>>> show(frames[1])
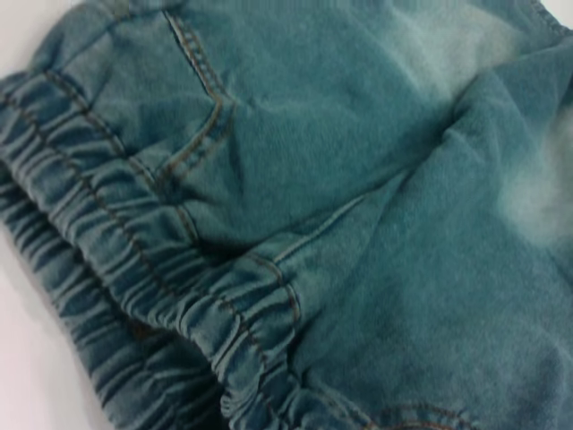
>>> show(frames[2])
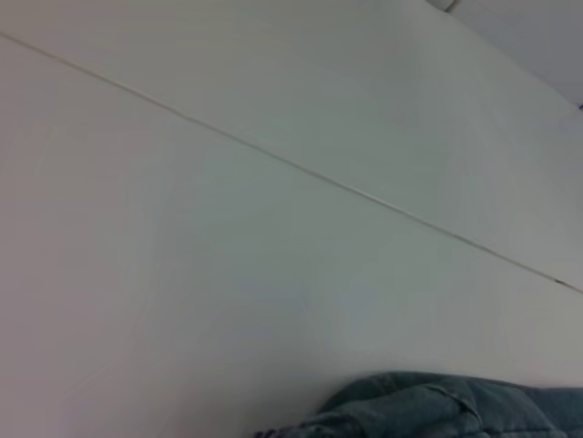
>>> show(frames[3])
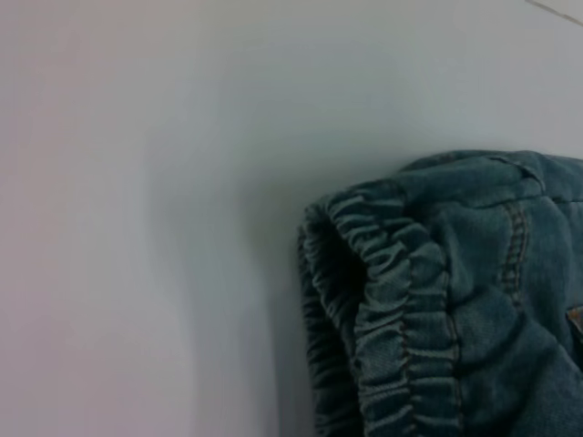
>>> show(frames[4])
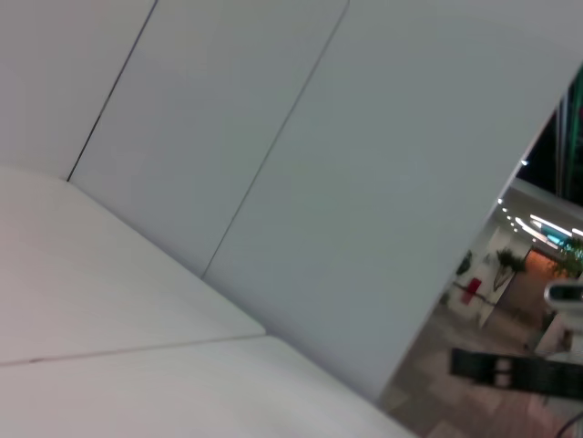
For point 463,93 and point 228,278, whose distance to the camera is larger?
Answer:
point 228,278
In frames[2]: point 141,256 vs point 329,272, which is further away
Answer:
point 329,272
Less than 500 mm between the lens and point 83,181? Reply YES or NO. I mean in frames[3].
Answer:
YES
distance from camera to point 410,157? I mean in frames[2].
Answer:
about 493 mm
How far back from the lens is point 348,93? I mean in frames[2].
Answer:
about 499 mm
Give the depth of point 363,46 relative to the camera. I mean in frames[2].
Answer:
about 591 mm
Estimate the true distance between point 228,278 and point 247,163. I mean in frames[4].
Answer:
about 208 mm
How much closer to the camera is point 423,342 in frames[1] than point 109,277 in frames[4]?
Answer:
528 mm
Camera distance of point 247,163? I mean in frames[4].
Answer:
about 985 mm
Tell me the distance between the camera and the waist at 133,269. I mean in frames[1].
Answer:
about 203 mm
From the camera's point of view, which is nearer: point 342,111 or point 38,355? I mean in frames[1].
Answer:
point 38,355
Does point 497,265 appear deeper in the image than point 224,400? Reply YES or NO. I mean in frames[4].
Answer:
YES
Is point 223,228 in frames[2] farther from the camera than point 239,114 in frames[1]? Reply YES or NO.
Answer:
YES
